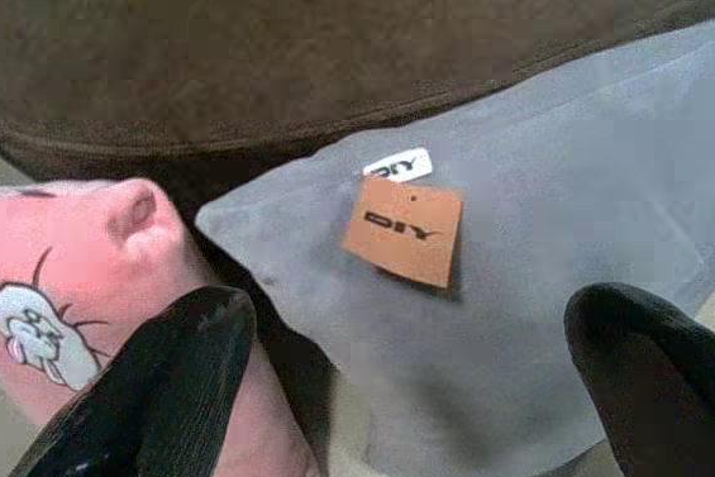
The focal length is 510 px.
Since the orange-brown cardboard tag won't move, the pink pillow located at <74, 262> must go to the right in the image to meet it.
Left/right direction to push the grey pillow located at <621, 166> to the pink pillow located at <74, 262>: left.
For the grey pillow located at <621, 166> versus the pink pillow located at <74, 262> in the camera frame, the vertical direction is up.
